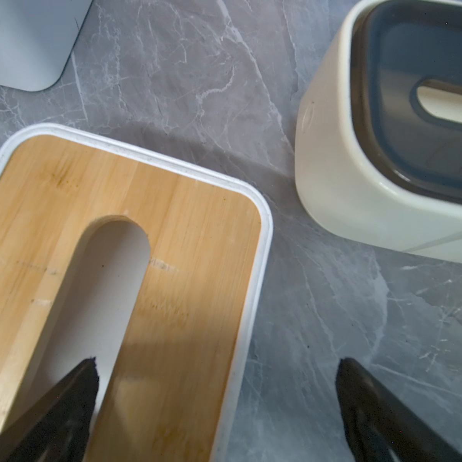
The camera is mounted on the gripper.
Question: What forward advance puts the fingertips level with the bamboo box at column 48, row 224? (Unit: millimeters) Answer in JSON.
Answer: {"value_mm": 36}

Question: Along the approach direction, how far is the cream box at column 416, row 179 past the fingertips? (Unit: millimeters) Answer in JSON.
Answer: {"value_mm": 47}

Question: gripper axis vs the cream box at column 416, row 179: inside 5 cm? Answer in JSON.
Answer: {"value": false}

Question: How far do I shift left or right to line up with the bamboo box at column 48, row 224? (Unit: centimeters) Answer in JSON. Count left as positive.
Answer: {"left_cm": 7.3}

